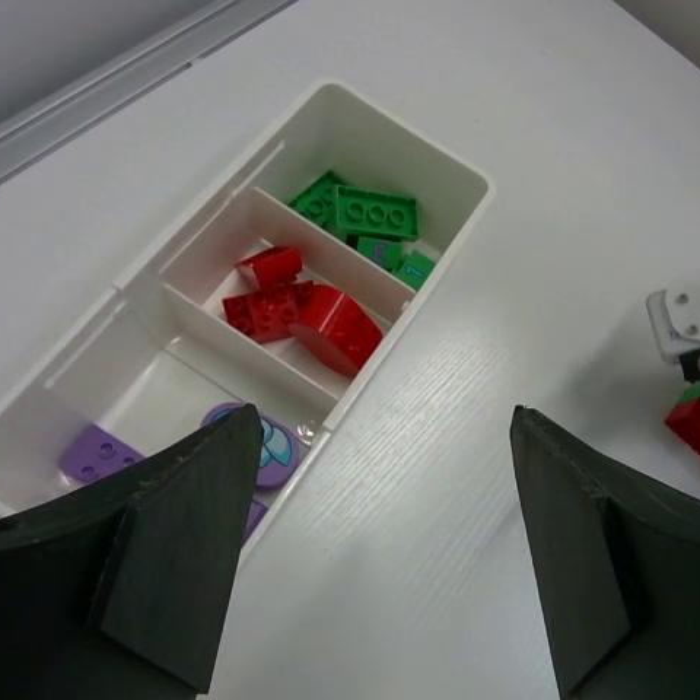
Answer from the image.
Q1. Which side of the small purple plastic lego brick seen at (x=98, y=452) would you tap to send it toward the middle of the picture, right or left?
A1. left

Q2. To close the horizontal gap between the small purple plastic lego brick seen at (x=98, y=452) and the gripper by moving only the small purple plastic lego brick seen at (x=98, y=452), should it be shifted right or left?
A2. right

Q3. If you pan a magnifier downward starting at the photo's top edge, which of the green lego seen at (x=363, y=212) or the small purple plastic lego brick seen at (x=98, y=452) does it pass over first?
A3. the green lego

Q4. If the robot must leave behind whichever item appears nearer the top of the photo, which of the small purple plastic lego brick seen at (x=98, y=452) or the green lego seen at (x=363, y=212) does it take?
A4. the small purple plastic lego brick

